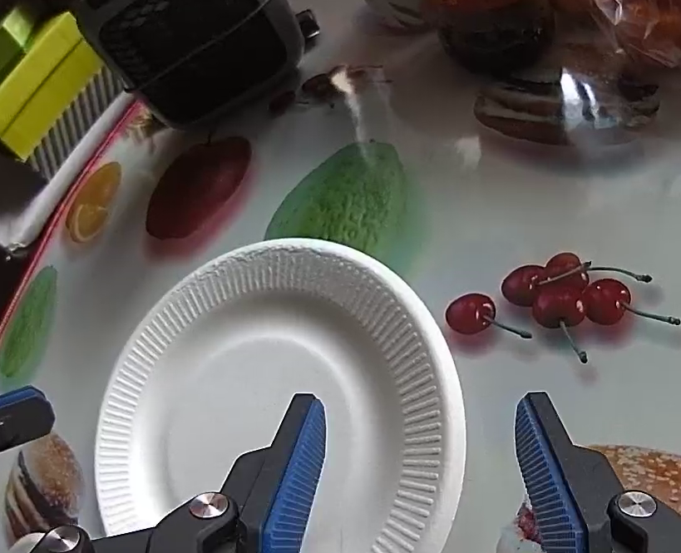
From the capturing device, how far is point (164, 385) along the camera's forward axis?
23.2cm

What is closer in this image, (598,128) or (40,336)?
(598,128)

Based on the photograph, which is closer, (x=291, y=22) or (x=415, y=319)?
(x=415, y=319)

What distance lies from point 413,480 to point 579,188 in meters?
0.14

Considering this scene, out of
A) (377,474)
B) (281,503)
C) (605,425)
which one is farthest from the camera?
(377,474)

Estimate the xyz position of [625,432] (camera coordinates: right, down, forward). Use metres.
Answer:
(0.092, 0.052, 0.144)

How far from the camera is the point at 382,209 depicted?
0.24 meters

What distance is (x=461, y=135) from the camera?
24.0 centimetres

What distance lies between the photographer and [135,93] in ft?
1.00

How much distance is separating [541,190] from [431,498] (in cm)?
13.4

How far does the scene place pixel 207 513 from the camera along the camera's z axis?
78mm

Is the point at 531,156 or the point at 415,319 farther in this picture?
the point at 531,156

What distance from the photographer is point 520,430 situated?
110mm

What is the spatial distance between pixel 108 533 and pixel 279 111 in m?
0.26

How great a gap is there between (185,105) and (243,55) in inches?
2.08

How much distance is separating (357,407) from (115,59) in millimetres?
253

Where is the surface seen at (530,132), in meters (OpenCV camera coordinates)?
(0.088, -0.068, 0.223)

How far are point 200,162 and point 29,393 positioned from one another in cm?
18.7

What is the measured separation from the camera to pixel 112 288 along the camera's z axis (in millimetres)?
307

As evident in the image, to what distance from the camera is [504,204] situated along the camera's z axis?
0.687ft

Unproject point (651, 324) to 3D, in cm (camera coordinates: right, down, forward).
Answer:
(10.9, 1.8, 15.7)

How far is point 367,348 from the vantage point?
19.3cm

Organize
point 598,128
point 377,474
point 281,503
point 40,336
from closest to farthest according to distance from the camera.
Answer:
point 281,503 < point 377,474 < point 598,128 < point 40,336
